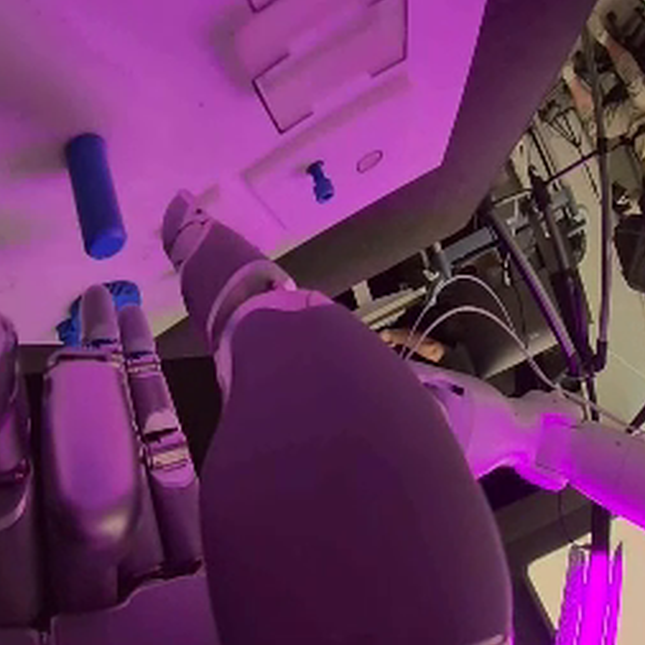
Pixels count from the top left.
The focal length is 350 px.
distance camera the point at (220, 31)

Approximately 11.3 cm.

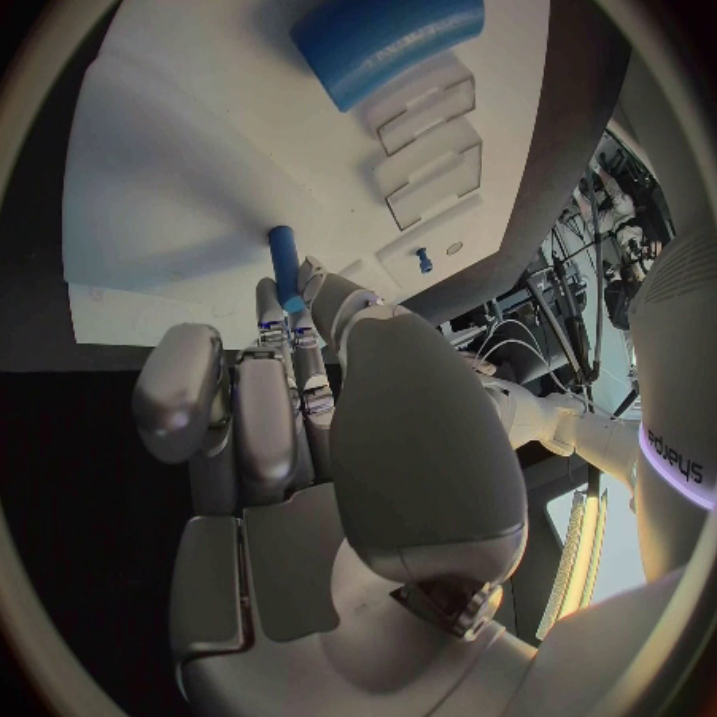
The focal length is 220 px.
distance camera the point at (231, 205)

Approximately 9.6 cm.

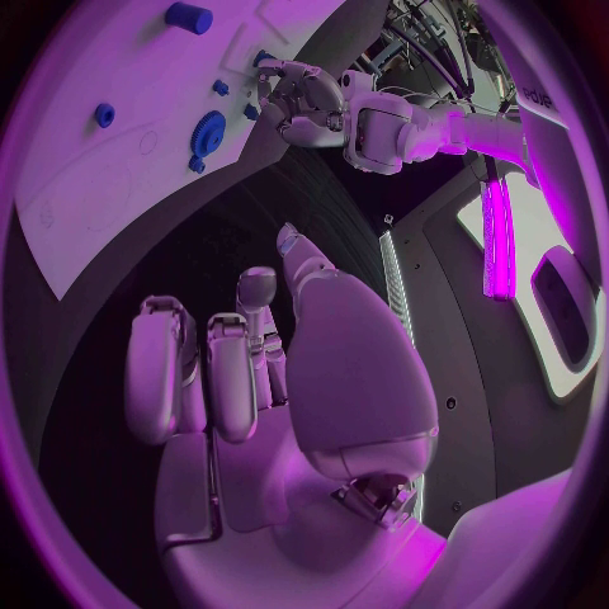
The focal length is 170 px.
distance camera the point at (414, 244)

Approximately 212.0 cm.

